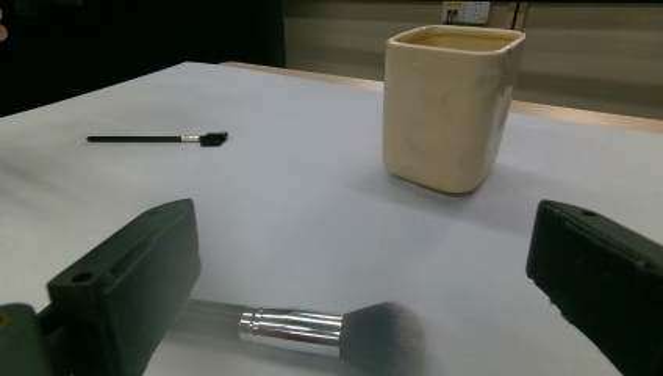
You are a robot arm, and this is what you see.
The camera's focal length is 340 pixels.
Query: Compared with the surface at (268, 188), is the surface at (169, 16) closer to the camera?
A. No
B. Yes
Result: A.
Query: Compared with the surface at (385, 329), is the surface at (344, 177) closer to the camera?
A. Yes
B. No
Result: B.
Query: Compared with the surface at (496, 347), is the surface at (526, 91) closer to the camera?
A. No
B. Yes
Result: A.
Query: How far does the surface at (407, 256) lie from the point of view of this shot?
A. 471 mm
B. 216 mm
Result: B.
